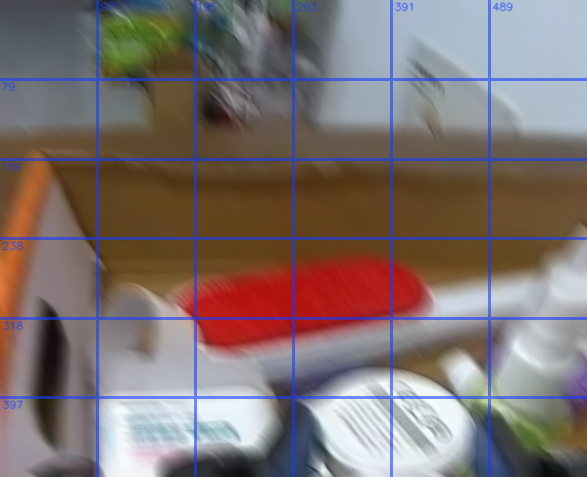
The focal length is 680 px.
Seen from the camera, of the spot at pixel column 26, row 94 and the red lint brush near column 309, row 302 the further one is the spot at pixel column 26, row 94.
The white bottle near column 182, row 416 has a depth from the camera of 22.4 centimeters.
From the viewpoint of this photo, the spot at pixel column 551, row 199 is 38.2 centimeters away.
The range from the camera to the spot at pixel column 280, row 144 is 52.8 centimeters.
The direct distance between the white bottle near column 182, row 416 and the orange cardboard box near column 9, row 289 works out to 7.6 centimeters.
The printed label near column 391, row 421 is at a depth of 14.1 centimeters.
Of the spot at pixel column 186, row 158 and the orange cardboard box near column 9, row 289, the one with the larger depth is the spot at pixel column 186, row 158.
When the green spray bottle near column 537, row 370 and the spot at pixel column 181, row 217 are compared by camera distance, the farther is the spot at pixel column 181, row 217.
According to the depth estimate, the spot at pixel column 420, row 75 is 148.8 centimeters from the camera.
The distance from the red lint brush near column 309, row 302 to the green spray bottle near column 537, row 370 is 15.0 centimeters.
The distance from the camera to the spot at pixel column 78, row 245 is 32.5 centimeters.
